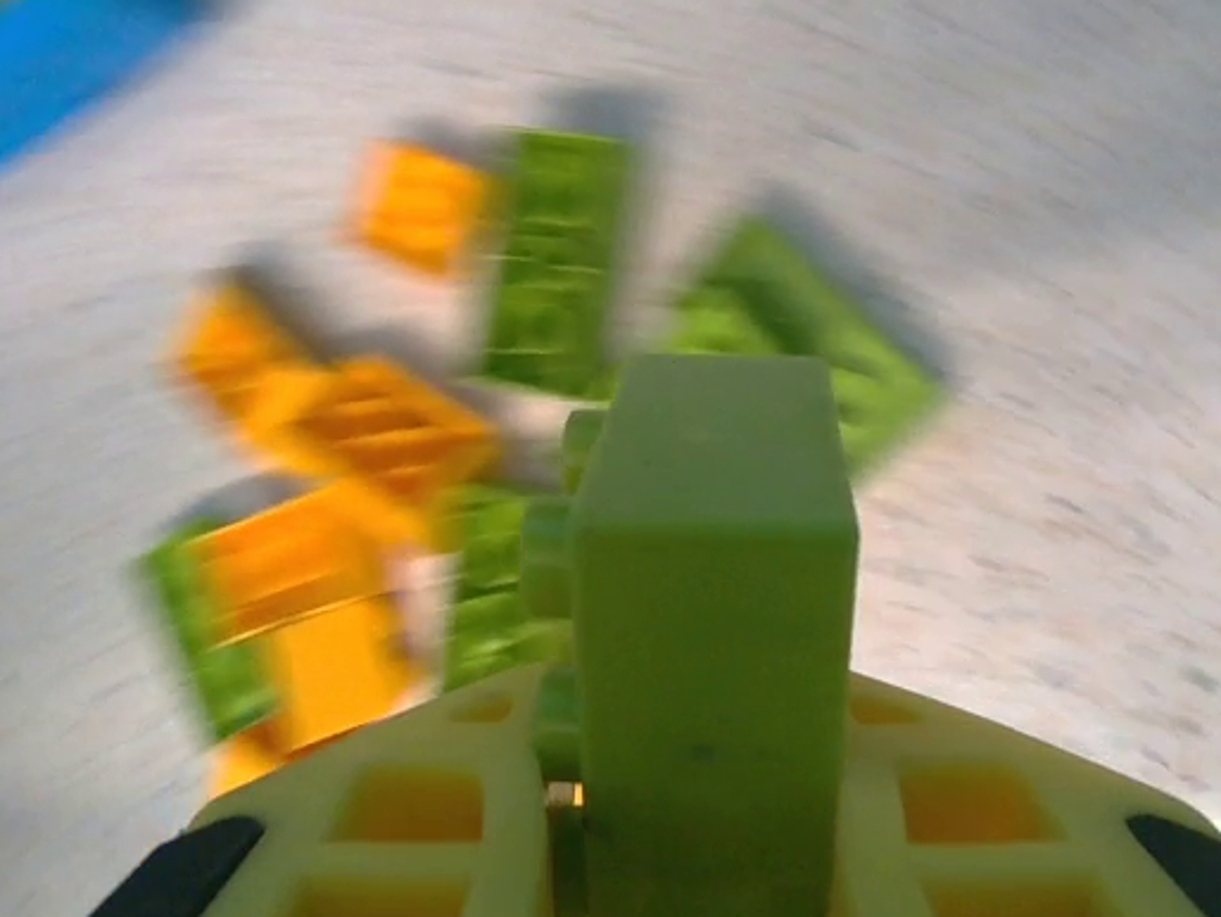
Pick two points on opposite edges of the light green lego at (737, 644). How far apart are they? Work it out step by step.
Physical size ~ 1.8 cm
Opposite edges: (576, 644), (849, 644)
Apparent size = 849 - 576 = 273 px
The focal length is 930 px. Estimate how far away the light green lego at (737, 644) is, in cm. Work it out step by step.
Depth = focal length * physical size / apparent size = 930 * 1.8 / 273 = 6.1 cm
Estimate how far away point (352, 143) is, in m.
0.276
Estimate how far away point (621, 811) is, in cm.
6.8
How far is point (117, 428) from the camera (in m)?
0.312
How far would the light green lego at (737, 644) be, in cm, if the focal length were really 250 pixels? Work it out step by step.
Depth = focal length * physical size / apparent size = 250 * 1.8 / 273 = 1.6 cm
